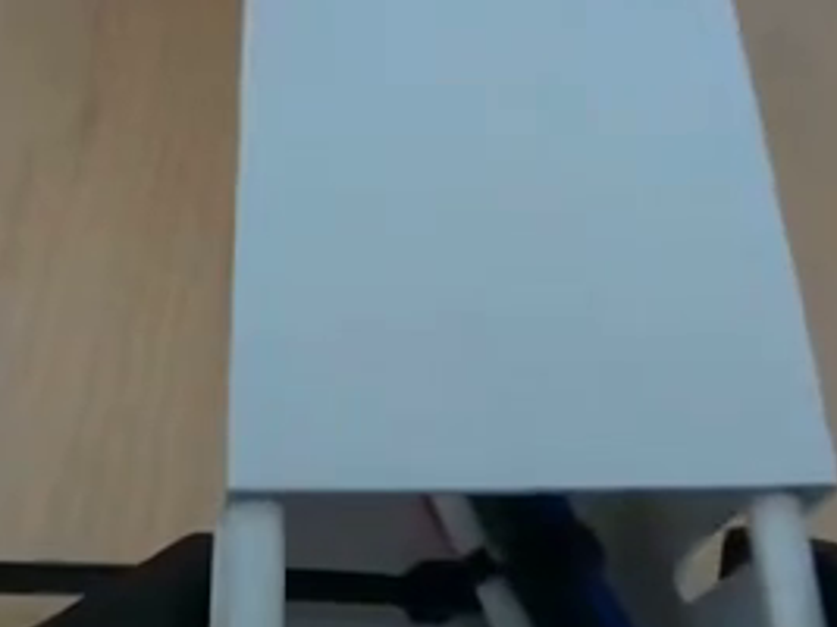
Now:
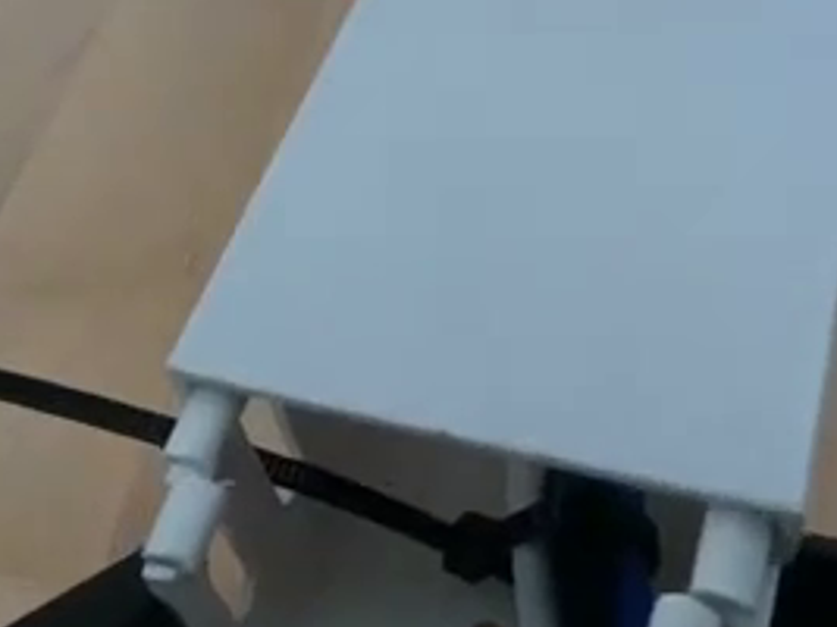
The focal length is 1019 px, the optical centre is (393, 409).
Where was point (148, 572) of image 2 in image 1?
on the gripper
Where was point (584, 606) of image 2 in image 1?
on the gripper
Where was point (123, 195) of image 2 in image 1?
out of view
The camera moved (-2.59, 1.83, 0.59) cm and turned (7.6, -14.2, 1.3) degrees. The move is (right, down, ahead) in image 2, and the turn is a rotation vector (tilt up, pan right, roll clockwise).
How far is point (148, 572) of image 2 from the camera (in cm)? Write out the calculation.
Match in image 1: it moves with the camera, so can't triangulate
Depth by eye ≈ 8.6 cm
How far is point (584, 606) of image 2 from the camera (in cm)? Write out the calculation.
Match in image 1: it moves with the camera, so can't triangulate
Depth by eye ≈ 9.2 cm
